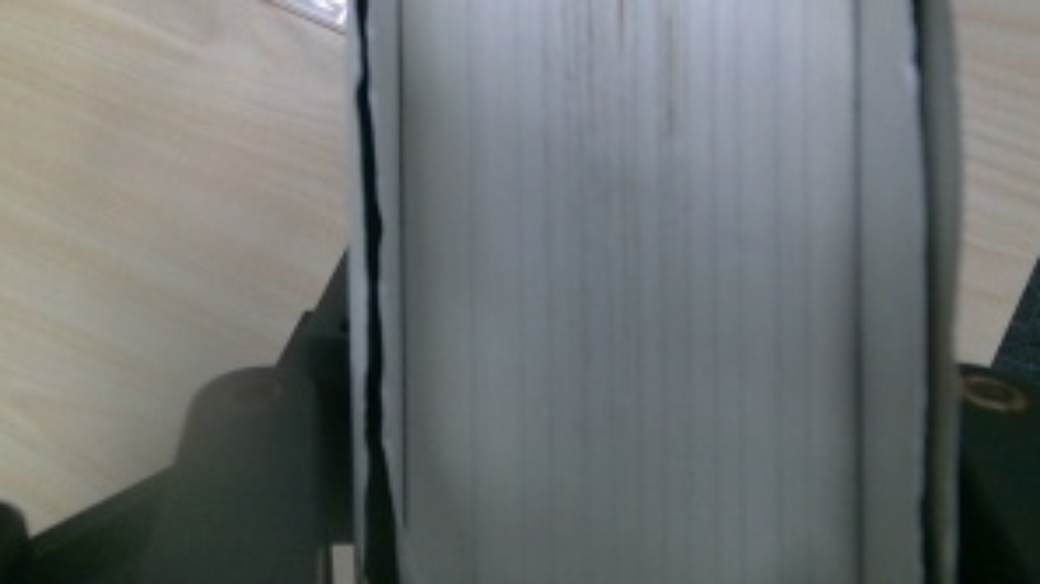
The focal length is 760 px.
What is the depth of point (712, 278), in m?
0.063
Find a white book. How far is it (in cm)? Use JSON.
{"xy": [646, 351], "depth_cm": 6.4}
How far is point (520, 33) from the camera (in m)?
0.064
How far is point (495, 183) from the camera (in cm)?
6.5
